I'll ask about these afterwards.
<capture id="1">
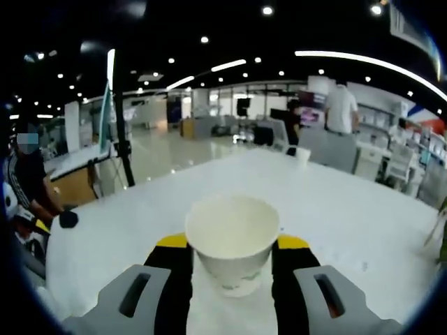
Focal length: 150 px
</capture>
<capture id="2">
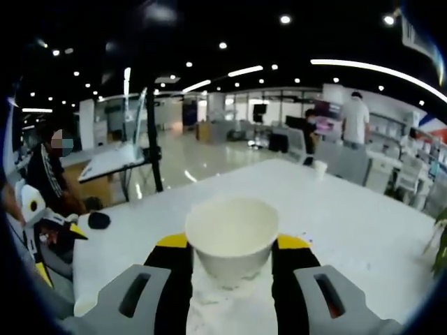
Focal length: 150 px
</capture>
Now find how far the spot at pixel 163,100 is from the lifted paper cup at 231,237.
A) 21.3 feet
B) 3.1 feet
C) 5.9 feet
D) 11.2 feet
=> A)
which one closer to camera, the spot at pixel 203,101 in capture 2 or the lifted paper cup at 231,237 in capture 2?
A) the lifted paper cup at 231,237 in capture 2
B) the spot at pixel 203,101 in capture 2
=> A)
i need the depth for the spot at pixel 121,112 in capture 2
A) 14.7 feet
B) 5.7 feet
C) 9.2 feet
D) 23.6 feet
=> A)
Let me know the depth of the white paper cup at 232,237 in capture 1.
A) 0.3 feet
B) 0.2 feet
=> A)
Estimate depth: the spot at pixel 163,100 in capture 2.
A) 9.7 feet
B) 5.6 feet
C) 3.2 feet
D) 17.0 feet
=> D)
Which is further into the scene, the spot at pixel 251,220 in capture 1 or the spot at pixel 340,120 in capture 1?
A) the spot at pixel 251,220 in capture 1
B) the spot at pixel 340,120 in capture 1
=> B)
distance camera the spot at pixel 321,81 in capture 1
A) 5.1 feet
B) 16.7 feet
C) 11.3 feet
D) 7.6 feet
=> C)
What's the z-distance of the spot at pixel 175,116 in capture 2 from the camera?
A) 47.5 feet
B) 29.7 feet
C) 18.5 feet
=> C)
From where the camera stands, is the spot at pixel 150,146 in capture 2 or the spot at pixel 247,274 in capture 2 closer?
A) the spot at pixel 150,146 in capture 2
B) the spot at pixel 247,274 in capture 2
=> B)
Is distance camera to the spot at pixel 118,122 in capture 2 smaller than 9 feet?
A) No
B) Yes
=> A)
